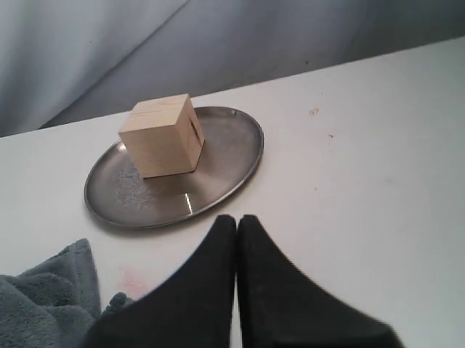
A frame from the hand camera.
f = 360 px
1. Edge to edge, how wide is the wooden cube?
Roughly 11.5 centimeters
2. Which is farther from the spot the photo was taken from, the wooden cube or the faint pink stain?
The wooden cube
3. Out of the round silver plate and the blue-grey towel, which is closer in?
The blue-grey towel
